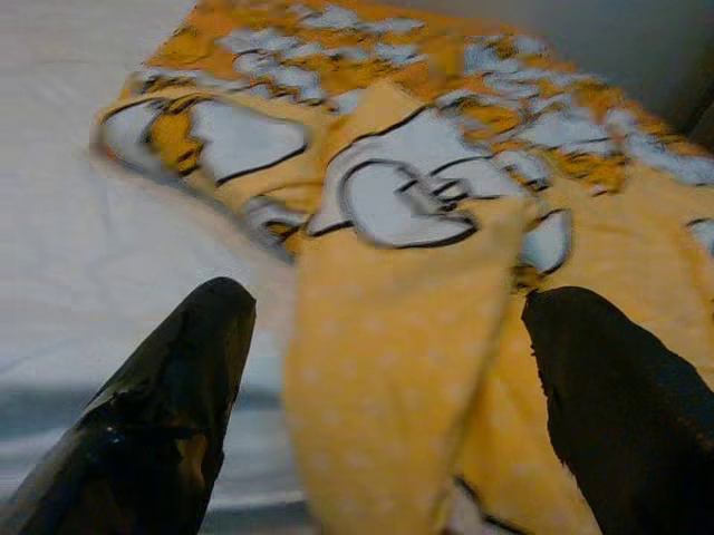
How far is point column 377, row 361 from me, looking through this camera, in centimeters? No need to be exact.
28 cm
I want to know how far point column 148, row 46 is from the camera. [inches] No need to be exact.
29 in
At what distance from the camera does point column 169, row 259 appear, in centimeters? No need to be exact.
37 cm
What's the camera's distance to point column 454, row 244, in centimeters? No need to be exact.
32 cm
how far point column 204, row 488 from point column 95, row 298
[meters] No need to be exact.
0.31 m
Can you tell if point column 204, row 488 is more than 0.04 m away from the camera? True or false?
true
